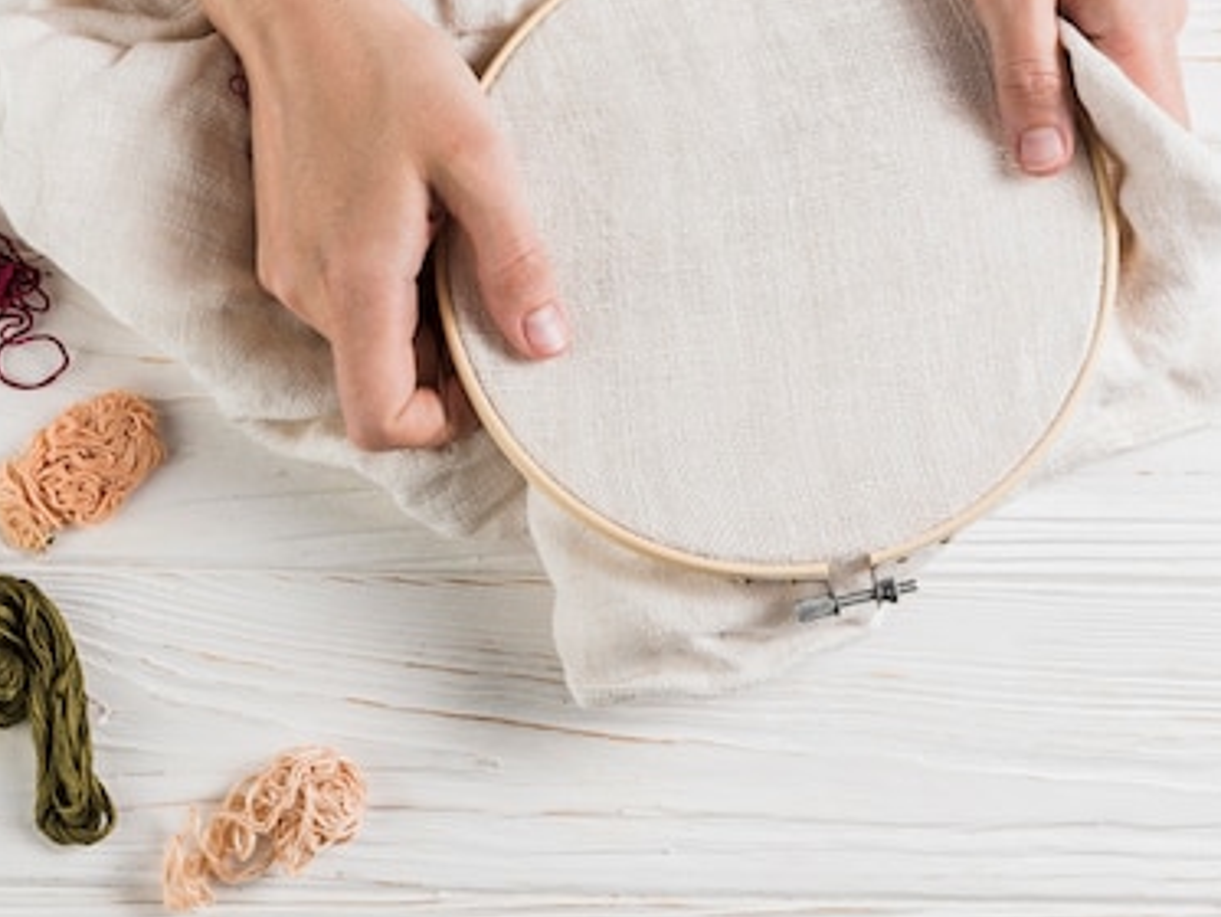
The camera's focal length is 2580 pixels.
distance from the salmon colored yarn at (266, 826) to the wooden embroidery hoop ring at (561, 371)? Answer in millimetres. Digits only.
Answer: 170
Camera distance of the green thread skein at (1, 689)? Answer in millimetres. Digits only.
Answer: 800
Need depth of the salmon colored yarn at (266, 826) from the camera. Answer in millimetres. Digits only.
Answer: 788
